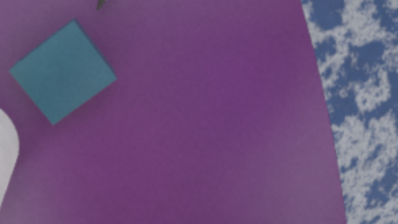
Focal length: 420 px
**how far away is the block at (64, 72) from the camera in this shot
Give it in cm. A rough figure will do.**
27 centimeters

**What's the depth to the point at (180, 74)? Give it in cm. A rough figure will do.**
32 centimeters

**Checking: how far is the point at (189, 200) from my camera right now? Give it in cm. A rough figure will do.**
35 centimeters

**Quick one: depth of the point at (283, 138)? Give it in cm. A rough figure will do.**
36 centimeters

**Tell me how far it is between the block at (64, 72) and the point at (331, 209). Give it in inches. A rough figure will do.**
11 inches

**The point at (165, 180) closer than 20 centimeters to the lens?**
no

